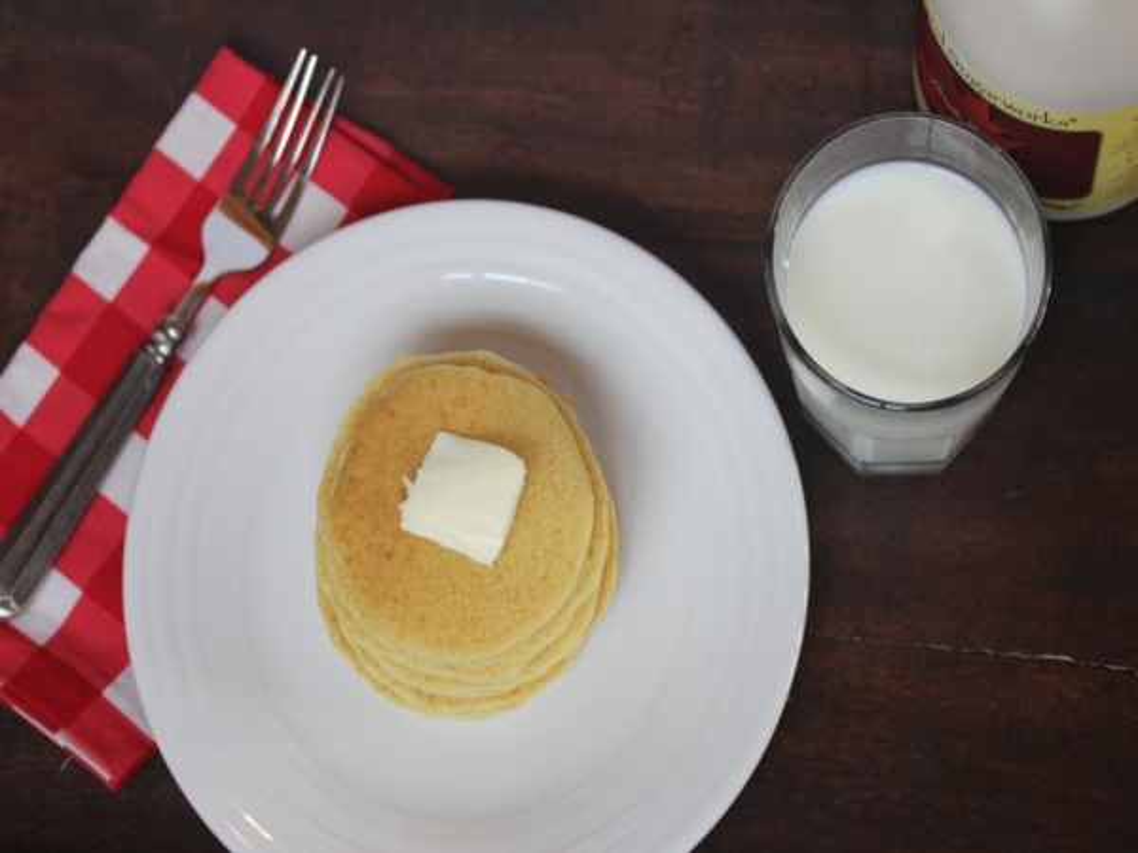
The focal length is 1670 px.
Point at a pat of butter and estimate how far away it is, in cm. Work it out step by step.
Position in the image: (465, 497)
Edges: (444, 546), (488, 444)
Apparent span = sqrt((488 - 444)**2 + (546 - 444)**2) = 111 px
True span ~ 3.2 cm
Depth = focal length * true span / apparent span = 1670 * 3.2 / 111 = 48.1 cm
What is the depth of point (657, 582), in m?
0.532
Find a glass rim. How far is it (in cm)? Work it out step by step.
Position in the image: (831, 378)
Edges: (892, 112), (918, 412)
Apparent span = sqrt((918 - 892)**2 + (412 - 112)**2) = 301 px
True span ~ 8.3 cm
Depth = focal length * true span / apparent span = 1670 * 8.3 / 301 = 46.0 cm
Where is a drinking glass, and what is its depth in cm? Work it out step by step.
Position in the image: (846, 404)
Edges: (888, 472), (918, 116)
Apparent span = sqrt((918 - 888)**2 + (472 - 116)**2) = 357 px
True span ~ 10.5 cm
Depth = focal length * true span / apparent span = 1670 * 10.5 / 357 = 49.1 cm
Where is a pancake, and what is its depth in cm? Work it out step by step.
Position in the image: (448, 592)
Edges: (459, 353), (467, 717)
Apparent span = sqrt((467 - 459)**2 + (717 - 353)**2) = 364 px
True span ~ 11.1 cm
Depth = focal length * true span / apparent span = 1670 * 11.1 / 364 = 50.9 cm
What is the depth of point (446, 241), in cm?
54.5
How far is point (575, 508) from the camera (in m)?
0.504
